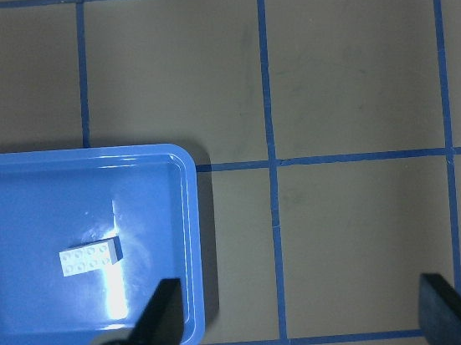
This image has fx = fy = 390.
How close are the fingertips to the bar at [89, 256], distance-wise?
Around 0.423 meters, I'd say.

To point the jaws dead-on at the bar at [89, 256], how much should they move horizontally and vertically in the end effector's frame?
The gripper should go 0.242 meters left and 0.123 meters down.

